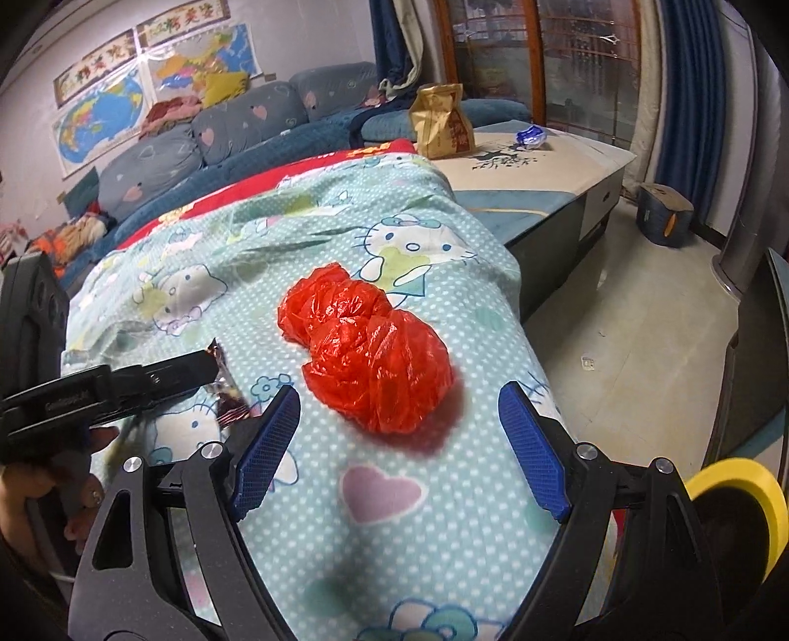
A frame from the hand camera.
Question: Which way across the photo must the small blue wrapper be dragged so that it reaches the red bag at <368, 353>? Answer right or left.
Answer: left

Question: Does sliding the red bag at <368, 353> across to the brown paper bag at <442, 121> bring it closer to the camera or take it farther from the camera?
Answer: farther

Question: To be at the small blue wrapper, must the red bag at <368, 353> go farther from the camera or closer to it?
Answer: farther

Question: I need to know whether the red bag at <368, 353> is narrow enough for fingers that open to 30 mm. Is it?
Answer: No.

Question: quick one: in the image, would the small blue wrapper go down or up to get to the red bag at <368, 353>?
Answer: down

Question: To reach the brown paper bag at <442, 121> in this image, which way should the red bag at <368, 353> go vertically?
Answer: up

